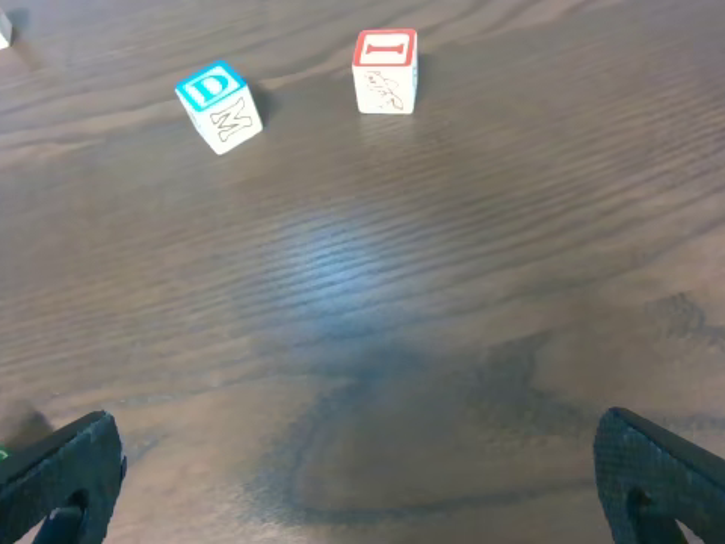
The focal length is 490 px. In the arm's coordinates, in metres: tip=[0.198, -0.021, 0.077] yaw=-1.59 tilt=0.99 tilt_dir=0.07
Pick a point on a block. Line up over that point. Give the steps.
Block: pixel (212, 91)
Where the gripper would land: (386, 504)
Offset right in the picture ≈ -0.080 m
Offset up in the picture ≈ 0.186 m
Picture right, in the arm's axes = (cos(yaw), sin(yaw)) = (cos(-1.59), sin(-1.59)) = (-0.019, -1.000)
Picture up, in the arm's axes = (-sin(yaw), cos(yaw)) = (1.000, -0.019)
Move = offset right * picture right + offset up * picture up = -0.080 * (-0.019, -1.000) + 0.186 * (1.000, -0.019) = (0.188, 0.076) m
New position = tip + move = (0.198, -0.021) + (0.188, 0.076) = (0.386, 0.055) m
Length of the move = sqrt(0.188^2 + 0.076^2) = 0.203 m
Lined up before moving (within 0.02 m)? 0.203 >= 0.02, so no
